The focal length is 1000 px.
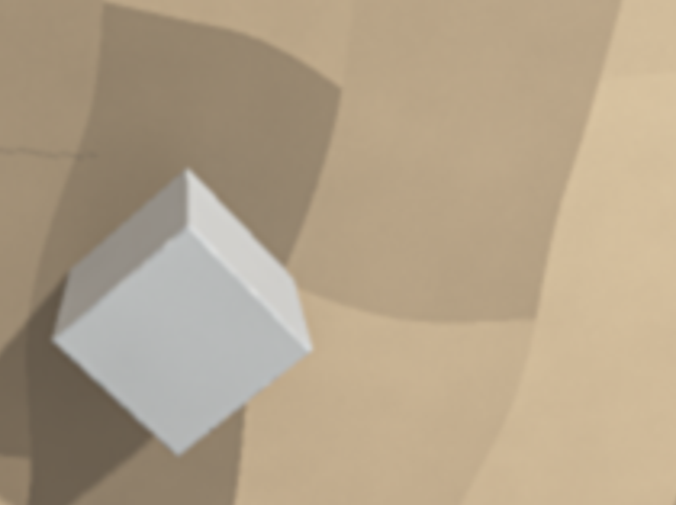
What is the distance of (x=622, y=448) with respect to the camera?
212mm

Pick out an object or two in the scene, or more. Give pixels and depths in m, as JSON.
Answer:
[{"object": "block", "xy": [181, 313], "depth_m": 0.154}]

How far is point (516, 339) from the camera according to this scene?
19.9cm

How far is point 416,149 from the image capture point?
0.594 ft

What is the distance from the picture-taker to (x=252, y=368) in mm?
160

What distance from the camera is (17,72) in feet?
0.540

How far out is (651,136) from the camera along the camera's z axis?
7.36 inches
